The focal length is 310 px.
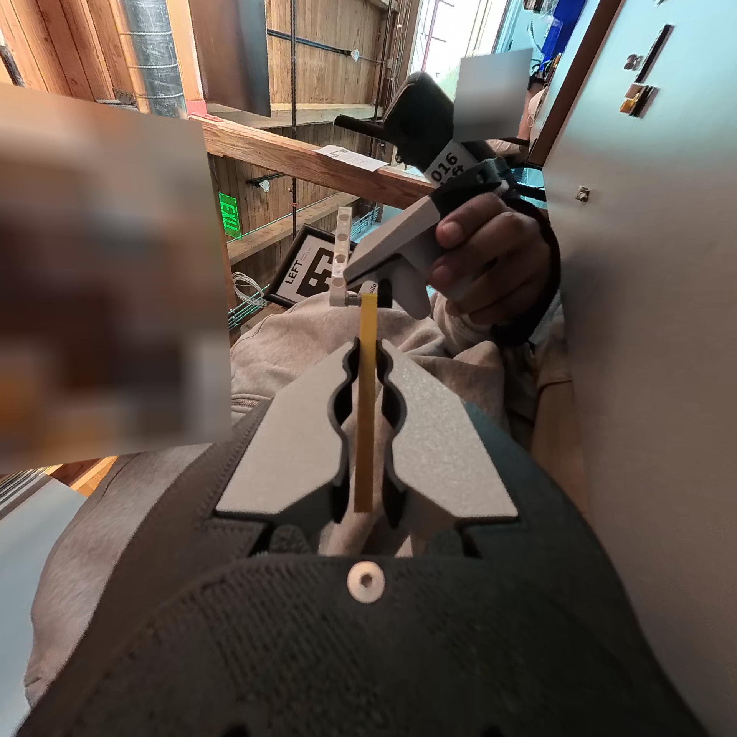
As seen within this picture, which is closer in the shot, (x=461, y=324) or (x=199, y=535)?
(x=199, y=535)

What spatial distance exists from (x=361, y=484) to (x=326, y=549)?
4.79 inches

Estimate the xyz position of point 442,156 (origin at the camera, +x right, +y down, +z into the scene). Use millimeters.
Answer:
(56, -161, 236)

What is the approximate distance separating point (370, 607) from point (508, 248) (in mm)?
197

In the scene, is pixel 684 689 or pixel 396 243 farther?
pixel 396 243

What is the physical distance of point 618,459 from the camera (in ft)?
0.336

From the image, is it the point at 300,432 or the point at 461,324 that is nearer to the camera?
the point at 300,432

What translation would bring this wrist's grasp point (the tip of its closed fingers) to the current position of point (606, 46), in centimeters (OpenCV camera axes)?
(35.6, -46.7, 31.0)

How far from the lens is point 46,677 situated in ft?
0.637

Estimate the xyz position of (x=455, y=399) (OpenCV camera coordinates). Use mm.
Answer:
(27, 9, 95)

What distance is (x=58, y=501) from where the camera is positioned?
6.747 feet

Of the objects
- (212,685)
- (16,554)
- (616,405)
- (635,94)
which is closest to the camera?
(212,685)

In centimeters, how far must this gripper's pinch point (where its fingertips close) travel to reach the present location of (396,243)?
5.4

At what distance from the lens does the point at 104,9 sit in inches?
64.37

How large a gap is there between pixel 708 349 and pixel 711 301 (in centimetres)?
1.7

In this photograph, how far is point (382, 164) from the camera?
1.894 meters

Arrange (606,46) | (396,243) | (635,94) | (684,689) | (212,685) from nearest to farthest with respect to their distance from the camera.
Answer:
(212,685) < (684,689) < (396,243) < (635,94) < (606,46)

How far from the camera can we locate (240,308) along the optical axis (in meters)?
3.547

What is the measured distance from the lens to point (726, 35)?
0.141 m

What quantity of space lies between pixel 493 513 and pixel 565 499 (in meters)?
0.017

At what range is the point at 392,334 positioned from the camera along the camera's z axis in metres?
0.323

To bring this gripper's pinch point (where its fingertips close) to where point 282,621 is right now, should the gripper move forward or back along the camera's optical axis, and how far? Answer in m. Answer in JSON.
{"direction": "back", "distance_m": 0.107}

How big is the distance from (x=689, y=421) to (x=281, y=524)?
0.348ft

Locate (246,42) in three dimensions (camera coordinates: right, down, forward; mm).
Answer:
(-760, -2027, 1922)

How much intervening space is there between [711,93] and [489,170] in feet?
0.298

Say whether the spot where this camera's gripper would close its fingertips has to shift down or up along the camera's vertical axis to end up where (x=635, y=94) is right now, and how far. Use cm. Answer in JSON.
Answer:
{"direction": "up", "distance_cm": 18.5}

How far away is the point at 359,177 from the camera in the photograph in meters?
1.882
